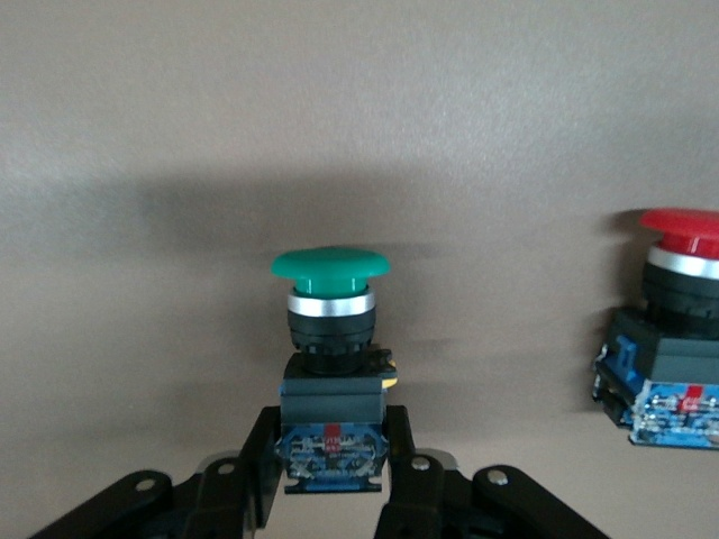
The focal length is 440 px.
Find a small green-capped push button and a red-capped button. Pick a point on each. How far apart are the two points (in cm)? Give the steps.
Small green-capped push button: at (326, 272), depth ≈ 13.3 cm
Red-capped button: at (690, 230), depth ≈ 12.9 cm
Difference across the image ≈ 11.0 cm
Depth difference = 13.3 − 12.9 = 0.4 cm
Distance = √(difference across the image² + depth difference²) = √(11.0² + 0.4²) = 11.0 cm
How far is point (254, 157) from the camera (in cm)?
15.0
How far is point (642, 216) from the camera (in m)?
0.142
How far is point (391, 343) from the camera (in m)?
0.165
